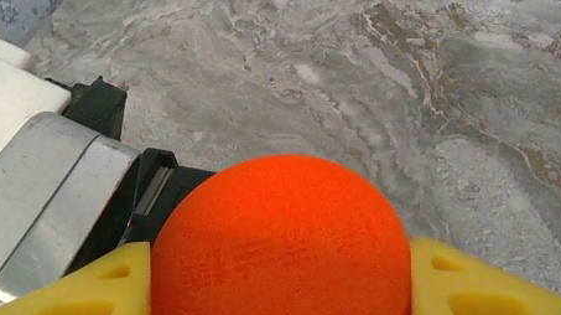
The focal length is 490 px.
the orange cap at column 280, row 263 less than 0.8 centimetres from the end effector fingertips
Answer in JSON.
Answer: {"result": false}
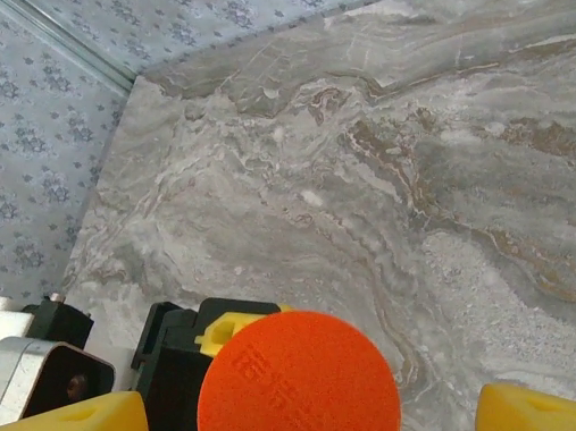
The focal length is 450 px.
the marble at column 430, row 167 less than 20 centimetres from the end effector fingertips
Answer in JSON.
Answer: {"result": false}
